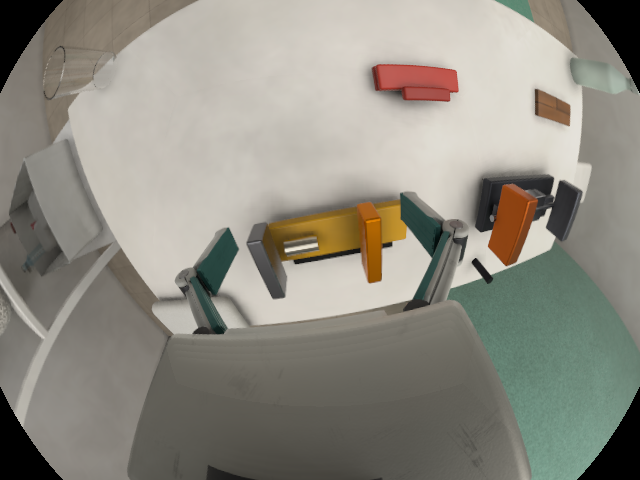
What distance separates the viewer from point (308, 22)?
0.467 ft

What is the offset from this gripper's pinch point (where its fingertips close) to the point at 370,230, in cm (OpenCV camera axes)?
(5.4, 0.6, 3.3)

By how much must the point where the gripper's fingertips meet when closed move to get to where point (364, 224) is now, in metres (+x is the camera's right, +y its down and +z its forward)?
(0.048, 0.000, 0.031)

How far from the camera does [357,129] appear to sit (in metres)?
0.219

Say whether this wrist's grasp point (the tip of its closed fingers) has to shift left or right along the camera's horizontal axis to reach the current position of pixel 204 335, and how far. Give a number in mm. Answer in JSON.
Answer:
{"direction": "left", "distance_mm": 32}

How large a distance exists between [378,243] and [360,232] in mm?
31

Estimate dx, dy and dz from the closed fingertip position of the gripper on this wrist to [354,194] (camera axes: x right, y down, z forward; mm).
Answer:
(49, -43, 93)

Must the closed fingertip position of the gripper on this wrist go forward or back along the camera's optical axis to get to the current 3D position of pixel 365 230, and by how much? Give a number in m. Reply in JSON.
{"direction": "forward", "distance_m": 0.034}

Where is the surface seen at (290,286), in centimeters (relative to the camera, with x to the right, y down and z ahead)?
(-5.0, 7.9, 35.1)

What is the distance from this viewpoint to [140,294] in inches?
55.72

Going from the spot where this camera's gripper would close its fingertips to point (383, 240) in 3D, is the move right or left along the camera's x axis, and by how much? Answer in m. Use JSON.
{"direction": "right", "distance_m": 0.090}

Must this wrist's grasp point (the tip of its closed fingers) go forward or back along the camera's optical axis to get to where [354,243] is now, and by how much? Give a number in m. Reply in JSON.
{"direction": "forward", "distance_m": 0.103}

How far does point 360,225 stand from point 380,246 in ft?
0.105

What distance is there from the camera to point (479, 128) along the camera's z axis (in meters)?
0.211

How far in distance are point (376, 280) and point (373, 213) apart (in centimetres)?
8.6

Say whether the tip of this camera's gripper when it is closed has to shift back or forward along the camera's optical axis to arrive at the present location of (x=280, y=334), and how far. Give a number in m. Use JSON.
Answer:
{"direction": "back", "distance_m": 0.119}

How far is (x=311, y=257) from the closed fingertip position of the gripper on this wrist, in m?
0.123

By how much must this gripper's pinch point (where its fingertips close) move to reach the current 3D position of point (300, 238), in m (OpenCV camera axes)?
(-0.019, 0.013, 0.083)

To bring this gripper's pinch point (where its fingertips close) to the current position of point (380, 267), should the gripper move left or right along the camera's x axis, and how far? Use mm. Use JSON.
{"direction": "right", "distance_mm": 74}

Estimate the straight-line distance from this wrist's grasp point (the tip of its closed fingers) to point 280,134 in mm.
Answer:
121
